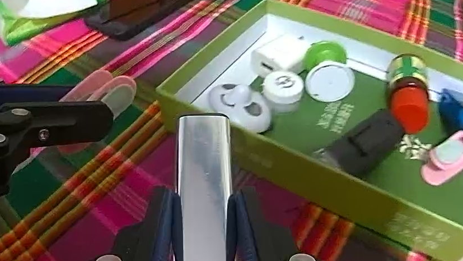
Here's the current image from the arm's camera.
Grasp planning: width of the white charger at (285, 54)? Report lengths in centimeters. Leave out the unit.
4.2
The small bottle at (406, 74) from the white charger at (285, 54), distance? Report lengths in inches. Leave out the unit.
3.6
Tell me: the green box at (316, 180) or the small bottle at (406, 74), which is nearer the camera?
green box
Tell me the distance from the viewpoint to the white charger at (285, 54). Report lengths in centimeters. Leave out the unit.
24.7
